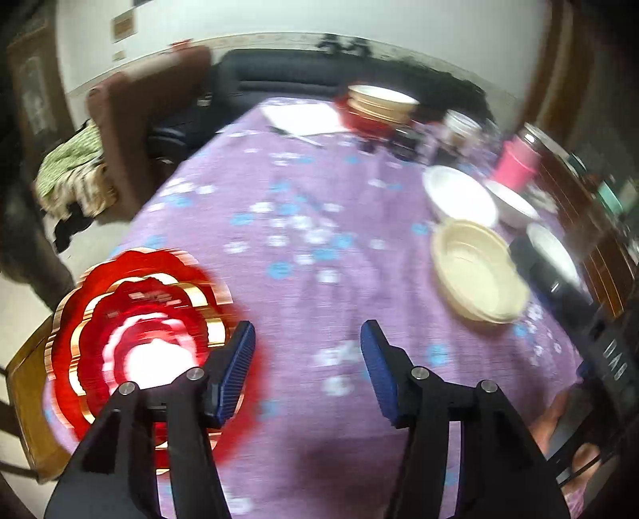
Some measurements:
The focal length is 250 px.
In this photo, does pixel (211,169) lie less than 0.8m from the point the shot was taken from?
yes
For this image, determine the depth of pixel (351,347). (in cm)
Depth: 21.0cm.
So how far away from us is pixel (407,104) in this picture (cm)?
Depth: 41.0cm.
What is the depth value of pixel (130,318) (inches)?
Its depth is about 7.4in.
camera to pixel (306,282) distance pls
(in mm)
Around 249mm.
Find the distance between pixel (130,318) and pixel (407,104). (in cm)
About 58.6cm.
